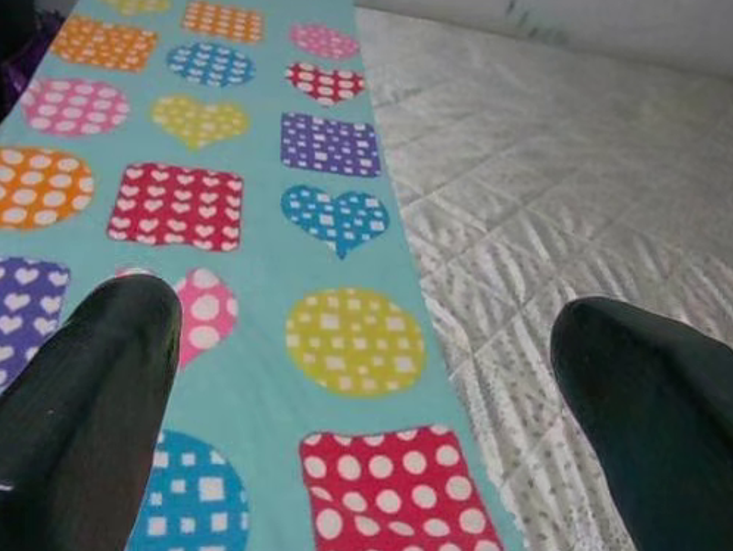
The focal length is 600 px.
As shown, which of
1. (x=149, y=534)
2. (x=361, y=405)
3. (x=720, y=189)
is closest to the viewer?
(x=149, y=534)

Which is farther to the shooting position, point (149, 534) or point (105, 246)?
point (105, 246)

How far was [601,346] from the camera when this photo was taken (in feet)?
0.298

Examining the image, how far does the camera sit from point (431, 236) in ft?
2.251

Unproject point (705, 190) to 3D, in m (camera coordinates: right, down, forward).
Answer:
(0.519, -0.130, 0.951)

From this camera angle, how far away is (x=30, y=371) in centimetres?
6.7

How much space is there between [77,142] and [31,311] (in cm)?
25.1

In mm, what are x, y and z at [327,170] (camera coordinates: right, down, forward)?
(-48, -128, 730)

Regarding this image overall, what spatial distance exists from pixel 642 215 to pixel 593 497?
19.03 inches

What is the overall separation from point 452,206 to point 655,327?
2.188 feet

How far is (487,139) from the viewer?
90.2 cm

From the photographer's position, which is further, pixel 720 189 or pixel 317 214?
pixel 720 189

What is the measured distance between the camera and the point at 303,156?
739mm

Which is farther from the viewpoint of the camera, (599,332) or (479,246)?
(479,246)

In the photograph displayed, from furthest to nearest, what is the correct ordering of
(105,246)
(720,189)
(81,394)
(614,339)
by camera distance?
(720,189), (105,246), (614,339), (81,394)

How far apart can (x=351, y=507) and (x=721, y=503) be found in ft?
1.274

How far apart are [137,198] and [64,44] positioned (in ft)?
1.079

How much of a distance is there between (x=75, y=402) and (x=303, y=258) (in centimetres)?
54.1

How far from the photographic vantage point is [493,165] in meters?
0.844

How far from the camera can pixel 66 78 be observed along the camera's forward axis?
724 millimetres

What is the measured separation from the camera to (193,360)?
479 millimetres

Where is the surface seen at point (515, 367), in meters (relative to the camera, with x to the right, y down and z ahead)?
(0.138, 0.086, 0.566)

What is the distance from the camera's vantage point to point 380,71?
3.226 feet
